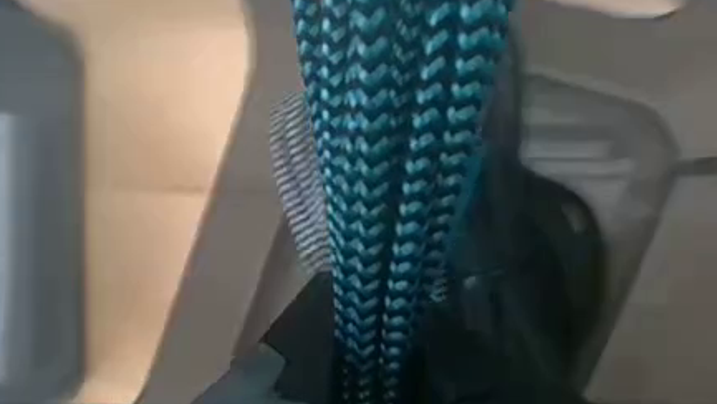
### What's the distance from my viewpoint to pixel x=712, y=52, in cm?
18.2

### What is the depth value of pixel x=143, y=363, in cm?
22.4

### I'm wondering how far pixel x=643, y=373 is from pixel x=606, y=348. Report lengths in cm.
1.3

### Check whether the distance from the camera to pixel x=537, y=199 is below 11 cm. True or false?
False.

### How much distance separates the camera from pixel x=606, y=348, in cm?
19.0

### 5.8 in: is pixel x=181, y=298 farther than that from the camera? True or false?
True.

